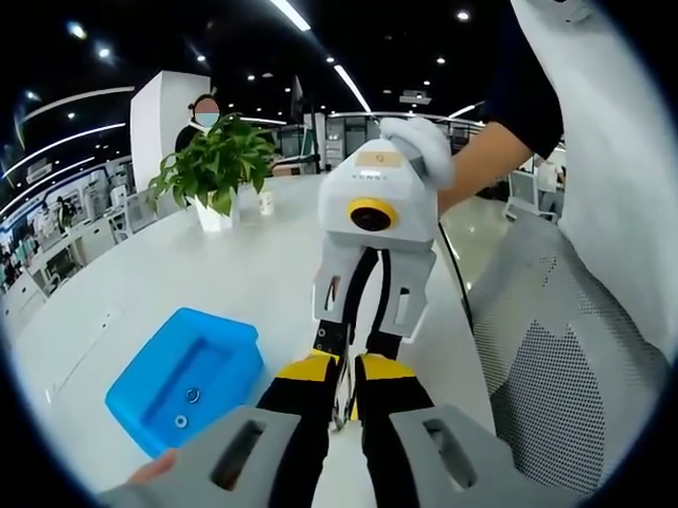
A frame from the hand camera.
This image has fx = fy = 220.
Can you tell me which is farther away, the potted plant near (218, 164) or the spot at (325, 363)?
The potted plant near (218, 164)
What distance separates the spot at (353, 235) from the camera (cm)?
15.0 centimetres
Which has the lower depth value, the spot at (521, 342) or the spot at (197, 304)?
The spot at (521, 342)
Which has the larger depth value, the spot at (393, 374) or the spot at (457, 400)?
The spot at (457, 400)
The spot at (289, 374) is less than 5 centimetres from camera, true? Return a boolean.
False
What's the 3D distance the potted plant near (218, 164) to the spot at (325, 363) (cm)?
55.8 centimetres
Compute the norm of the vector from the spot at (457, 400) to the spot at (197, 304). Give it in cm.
38.5 centimetres
